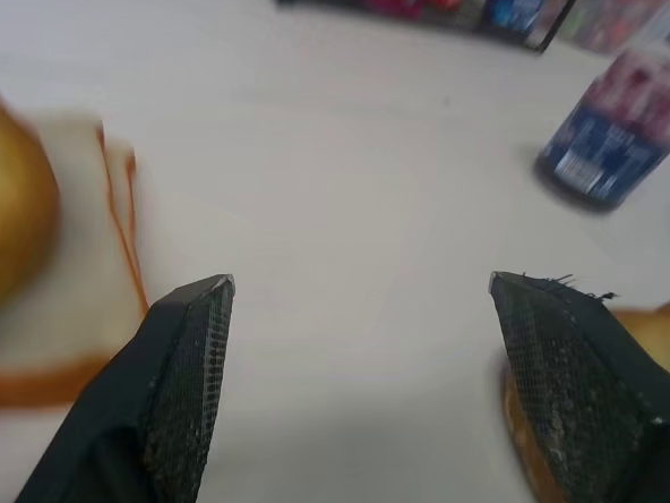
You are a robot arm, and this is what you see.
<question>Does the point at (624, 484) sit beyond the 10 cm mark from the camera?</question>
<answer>nope</answer>
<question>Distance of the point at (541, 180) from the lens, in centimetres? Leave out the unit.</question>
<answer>29.6</answer>
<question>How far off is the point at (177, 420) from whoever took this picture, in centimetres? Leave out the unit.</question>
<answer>6.7</answer>
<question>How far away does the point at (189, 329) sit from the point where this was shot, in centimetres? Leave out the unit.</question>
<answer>7.3</answer>
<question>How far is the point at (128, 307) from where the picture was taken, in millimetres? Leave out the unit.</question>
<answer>126</answer>
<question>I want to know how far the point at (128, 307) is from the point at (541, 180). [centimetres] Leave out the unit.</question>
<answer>26.6</answer>
